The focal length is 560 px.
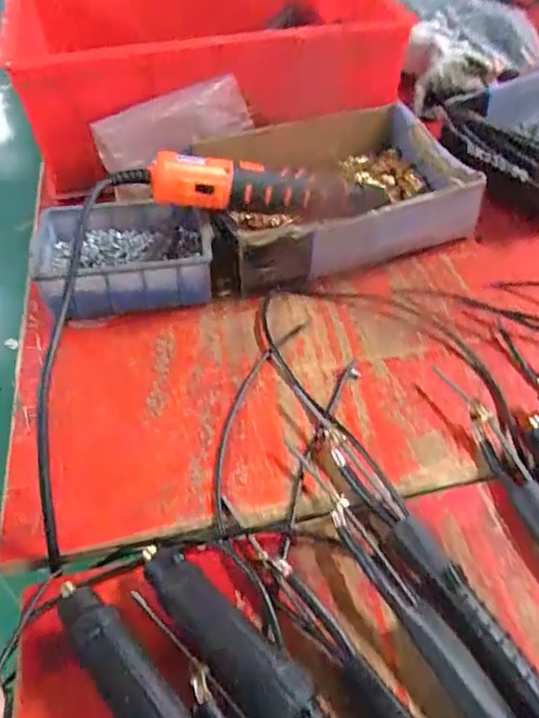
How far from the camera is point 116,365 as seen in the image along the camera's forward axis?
0.450 metres

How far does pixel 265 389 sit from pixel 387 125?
1.154 feet

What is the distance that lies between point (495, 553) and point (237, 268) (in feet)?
0.935

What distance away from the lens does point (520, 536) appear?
0.345 meters

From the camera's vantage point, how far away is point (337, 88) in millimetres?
614

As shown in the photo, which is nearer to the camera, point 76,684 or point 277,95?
point 76,684

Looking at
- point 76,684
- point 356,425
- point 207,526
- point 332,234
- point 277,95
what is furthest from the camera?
point 277,95

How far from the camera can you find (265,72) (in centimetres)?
57.1

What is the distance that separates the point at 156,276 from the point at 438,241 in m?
0.263

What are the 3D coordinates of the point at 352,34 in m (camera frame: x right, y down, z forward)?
(0.082, -0.318, 0.554)

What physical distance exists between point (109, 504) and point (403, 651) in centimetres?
19.8

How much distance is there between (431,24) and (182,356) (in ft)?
2.095

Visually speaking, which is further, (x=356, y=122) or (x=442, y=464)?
(x=356, y=122)

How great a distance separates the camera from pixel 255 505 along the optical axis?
36.2 centimetres

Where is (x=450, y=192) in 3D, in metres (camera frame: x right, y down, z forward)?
(0.156, -0.143, 0.484)

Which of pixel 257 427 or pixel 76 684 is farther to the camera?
pixel 257 427

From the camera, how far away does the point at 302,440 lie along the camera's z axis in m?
0.397

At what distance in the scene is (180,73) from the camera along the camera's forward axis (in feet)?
1.850

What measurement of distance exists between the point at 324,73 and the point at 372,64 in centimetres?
5.4

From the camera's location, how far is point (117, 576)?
1.119ft

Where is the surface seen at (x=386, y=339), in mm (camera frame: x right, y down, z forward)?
(95, -16, 460)

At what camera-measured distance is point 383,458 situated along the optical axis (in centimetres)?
38.0

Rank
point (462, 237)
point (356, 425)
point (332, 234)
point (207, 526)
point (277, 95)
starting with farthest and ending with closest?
point (277, 95) > point (462, 237) > point (332, 234) > point (356, 425) > point (207, 526)
